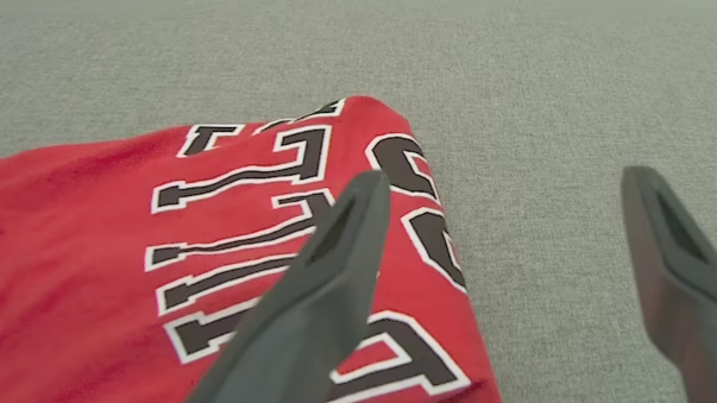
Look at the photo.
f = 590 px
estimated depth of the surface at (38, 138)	12.1 in
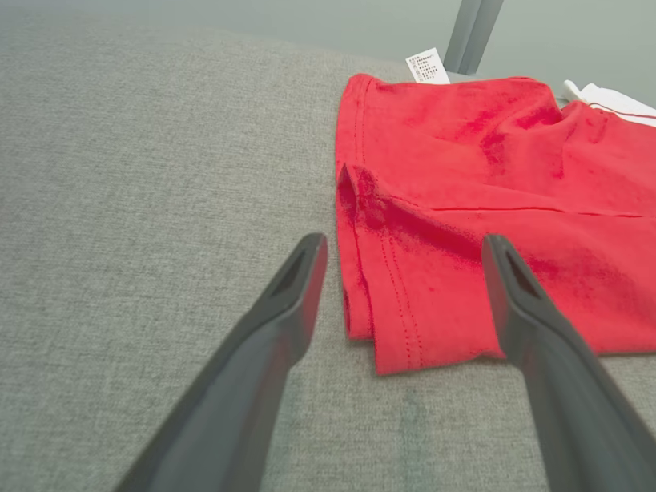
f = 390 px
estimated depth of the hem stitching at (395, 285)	6.6 in
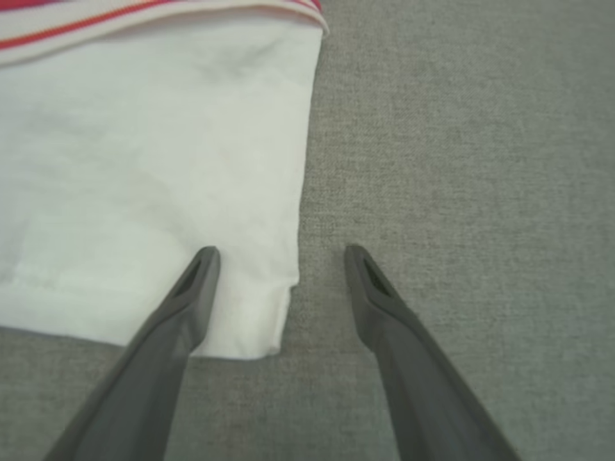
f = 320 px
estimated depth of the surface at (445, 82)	5.3 in
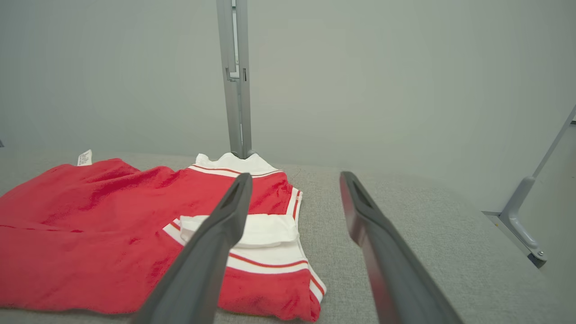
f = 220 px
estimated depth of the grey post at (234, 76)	23.4 in
